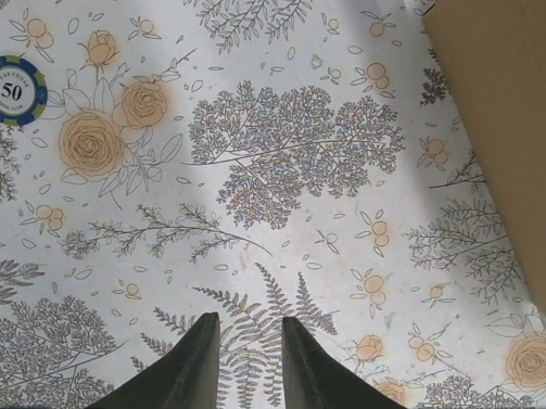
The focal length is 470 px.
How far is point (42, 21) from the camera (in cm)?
27.0
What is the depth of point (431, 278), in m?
0.308
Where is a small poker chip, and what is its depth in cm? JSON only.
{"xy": [12, 81], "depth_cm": 27.2}
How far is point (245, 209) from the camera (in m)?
0.295
